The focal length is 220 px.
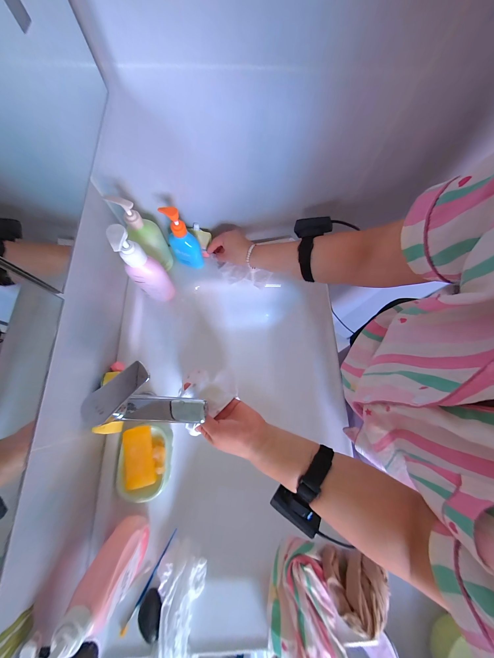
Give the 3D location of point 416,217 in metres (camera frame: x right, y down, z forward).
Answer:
(0.204, -0.135, 0.261)

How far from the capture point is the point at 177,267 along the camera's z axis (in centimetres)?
53.6

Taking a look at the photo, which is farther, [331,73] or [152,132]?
[152,132]

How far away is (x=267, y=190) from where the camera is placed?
1.485 feet

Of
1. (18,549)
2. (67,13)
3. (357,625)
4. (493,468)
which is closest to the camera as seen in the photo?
(493,468)

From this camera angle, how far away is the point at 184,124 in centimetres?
33.5

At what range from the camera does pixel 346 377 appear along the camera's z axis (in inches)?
18.38

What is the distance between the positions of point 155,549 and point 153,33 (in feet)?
2.567

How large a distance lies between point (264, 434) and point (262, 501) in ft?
0.976

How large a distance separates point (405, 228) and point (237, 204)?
0.337 m

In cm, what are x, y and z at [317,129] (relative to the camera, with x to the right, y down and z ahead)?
(11.6, -32.6, 35.4)

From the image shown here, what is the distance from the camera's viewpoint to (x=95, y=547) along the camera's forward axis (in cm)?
38.9

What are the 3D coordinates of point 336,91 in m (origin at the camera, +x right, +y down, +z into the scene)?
(0.127, -0.336, 0.307)

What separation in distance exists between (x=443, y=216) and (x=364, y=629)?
1.948 feet

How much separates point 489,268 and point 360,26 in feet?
1.015

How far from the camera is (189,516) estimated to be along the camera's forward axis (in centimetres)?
45.2

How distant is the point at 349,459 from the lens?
0.323m

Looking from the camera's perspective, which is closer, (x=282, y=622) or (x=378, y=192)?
(x=282, y=622)

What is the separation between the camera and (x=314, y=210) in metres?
0.497

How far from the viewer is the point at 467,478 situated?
8.21 inches

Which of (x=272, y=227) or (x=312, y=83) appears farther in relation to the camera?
(x=272, y=227)

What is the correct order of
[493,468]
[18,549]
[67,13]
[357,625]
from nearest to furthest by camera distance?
[493,468]
[67,13]
[18,549]
[357,625]

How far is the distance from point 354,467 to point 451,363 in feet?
0.620
